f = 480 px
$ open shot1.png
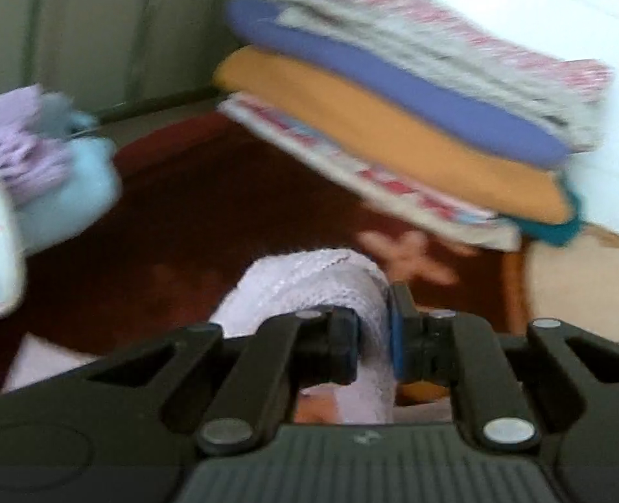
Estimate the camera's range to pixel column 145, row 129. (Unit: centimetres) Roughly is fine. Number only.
50
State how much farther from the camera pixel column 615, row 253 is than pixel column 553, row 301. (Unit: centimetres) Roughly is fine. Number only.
9
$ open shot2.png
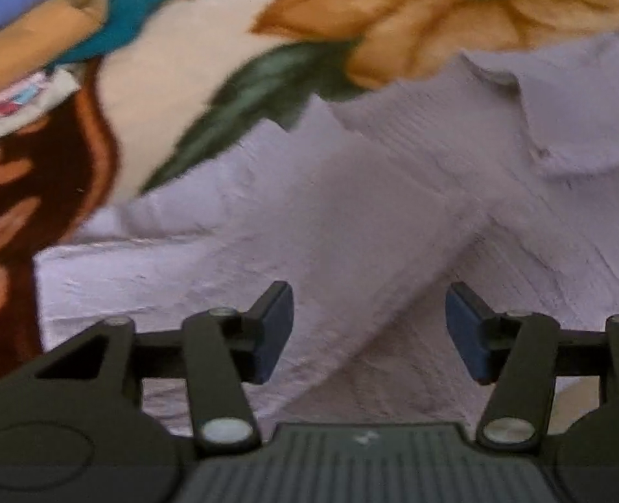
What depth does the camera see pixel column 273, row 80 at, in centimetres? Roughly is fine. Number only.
41
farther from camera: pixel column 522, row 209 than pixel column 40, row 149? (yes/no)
No.
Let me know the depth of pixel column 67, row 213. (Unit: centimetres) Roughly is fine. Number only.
35
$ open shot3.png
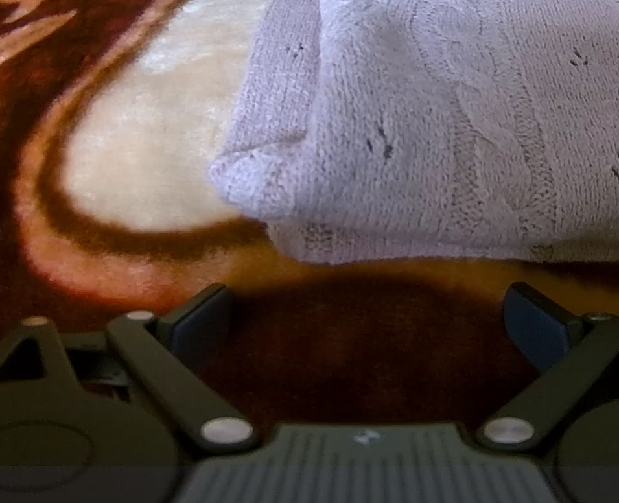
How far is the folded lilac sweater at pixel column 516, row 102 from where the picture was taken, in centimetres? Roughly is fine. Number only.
13
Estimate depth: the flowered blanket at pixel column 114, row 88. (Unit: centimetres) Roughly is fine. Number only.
22
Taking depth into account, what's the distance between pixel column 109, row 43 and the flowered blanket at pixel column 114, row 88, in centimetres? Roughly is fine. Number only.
5
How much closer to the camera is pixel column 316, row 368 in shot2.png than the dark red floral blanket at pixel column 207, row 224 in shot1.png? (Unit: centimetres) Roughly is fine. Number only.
22
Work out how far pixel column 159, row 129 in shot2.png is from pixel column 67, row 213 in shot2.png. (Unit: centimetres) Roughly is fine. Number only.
11
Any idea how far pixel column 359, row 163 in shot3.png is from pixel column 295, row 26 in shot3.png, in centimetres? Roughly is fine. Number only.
8
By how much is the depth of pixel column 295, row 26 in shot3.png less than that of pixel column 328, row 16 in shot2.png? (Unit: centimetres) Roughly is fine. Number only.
29
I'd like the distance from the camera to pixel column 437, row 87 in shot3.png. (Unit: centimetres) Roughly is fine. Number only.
13
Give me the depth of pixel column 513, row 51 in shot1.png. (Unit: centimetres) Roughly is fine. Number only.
53
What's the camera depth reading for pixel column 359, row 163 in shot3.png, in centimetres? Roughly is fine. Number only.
12
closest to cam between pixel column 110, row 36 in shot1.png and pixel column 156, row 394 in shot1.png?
pixel column 156, row 394 in shot1.png
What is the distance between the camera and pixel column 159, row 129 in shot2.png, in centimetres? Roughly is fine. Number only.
40
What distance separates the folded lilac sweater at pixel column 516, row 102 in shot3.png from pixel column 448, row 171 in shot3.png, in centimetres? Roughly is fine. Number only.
4
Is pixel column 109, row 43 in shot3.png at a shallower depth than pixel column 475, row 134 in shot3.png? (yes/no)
No.
